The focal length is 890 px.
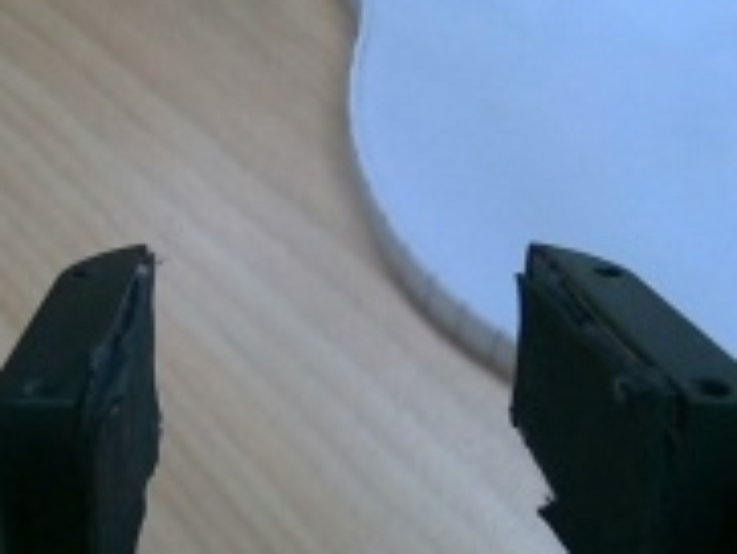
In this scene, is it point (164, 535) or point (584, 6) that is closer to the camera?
point (164, 535)

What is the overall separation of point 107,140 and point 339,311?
8.6cm

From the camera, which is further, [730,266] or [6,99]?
[6,99]

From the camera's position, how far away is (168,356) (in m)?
0.21

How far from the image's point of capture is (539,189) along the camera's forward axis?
22.0 cm

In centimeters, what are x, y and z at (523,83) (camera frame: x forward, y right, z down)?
(23.7, 4.0, -5.1)

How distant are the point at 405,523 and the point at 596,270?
11.3 centimetres

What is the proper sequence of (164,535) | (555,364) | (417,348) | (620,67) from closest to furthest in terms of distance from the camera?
(555,364)
(164,535)
(417,348)
(620,67)

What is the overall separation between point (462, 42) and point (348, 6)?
43 millimetres

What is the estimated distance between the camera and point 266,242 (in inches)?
8.99

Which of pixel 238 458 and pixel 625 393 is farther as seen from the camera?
pixel 238 458

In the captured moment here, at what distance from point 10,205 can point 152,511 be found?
0.317ft

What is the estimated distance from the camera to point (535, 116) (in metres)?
0.23

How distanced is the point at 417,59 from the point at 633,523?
0.18m

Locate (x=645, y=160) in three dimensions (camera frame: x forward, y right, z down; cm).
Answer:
(22.4, 6.7, -2.8)

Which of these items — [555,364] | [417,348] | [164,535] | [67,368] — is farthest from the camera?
[417,348]

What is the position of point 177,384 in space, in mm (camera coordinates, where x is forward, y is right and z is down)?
(210, -46, 26)

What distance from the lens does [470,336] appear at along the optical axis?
0.693ft

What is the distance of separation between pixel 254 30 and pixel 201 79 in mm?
23

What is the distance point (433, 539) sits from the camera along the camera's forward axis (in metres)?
0.19

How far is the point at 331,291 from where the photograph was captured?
222 mm

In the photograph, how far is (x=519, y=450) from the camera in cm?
20.3

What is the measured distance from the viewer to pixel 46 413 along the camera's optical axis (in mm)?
69
